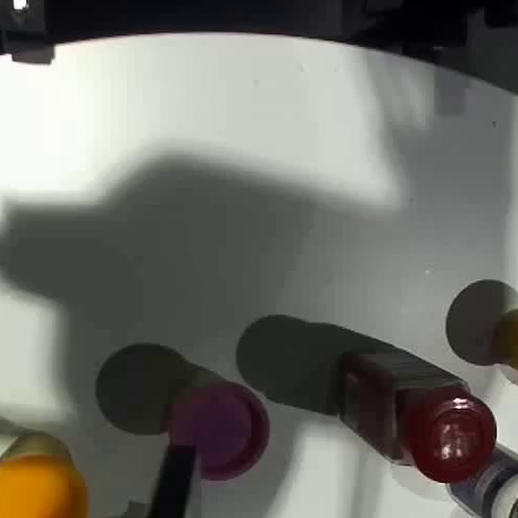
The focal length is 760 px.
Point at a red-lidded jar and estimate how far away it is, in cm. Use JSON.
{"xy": [413, 412], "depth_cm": 36.0}
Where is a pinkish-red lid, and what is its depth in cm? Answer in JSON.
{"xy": [220, 417], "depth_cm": 37.9}
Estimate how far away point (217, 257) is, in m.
0.412
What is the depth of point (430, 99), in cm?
42.0
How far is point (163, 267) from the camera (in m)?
0.406
